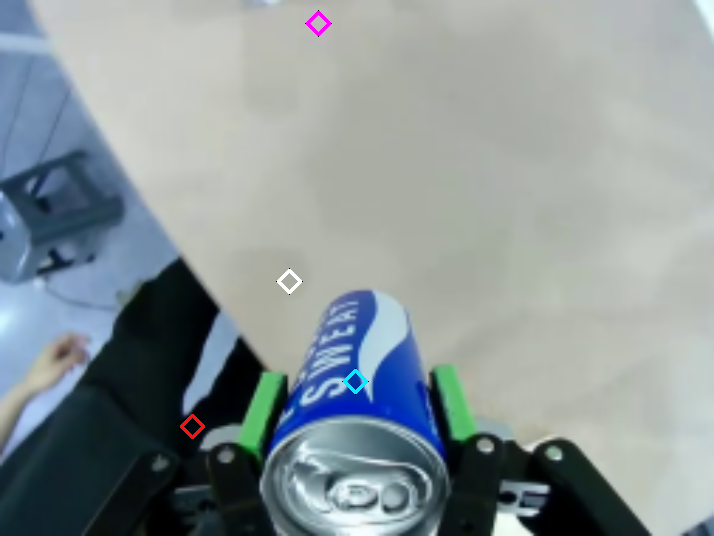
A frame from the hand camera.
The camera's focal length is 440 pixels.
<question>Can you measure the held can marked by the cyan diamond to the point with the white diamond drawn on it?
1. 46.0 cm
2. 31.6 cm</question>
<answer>2. 31.6 cm</answer>
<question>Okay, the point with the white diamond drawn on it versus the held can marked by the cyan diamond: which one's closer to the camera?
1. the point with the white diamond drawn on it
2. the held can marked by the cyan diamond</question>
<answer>2. the held can marked by the cyan diamond</answer>
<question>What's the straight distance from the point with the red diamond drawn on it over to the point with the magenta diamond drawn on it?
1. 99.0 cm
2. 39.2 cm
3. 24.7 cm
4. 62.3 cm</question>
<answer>4. 62.3 cm</answer>
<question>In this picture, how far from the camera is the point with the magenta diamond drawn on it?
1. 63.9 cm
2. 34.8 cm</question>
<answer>2. 34.8 cm</answer>
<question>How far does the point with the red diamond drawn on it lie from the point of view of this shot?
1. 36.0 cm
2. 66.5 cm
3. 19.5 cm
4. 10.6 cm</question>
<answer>2. 66.5 cm</answer>
